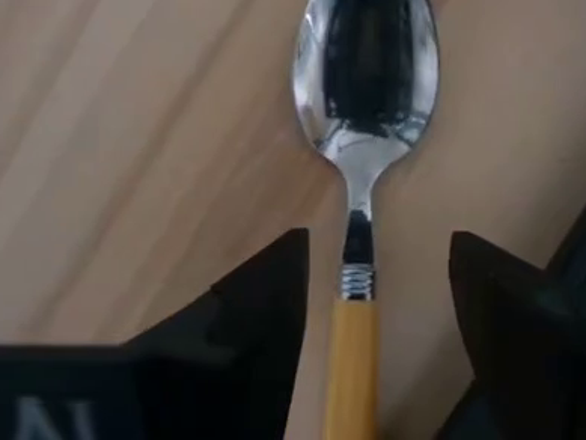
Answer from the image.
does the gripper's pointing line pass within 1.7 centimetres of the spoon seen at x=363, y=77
no
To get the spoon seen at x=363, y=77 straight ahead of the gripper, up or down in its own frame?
up
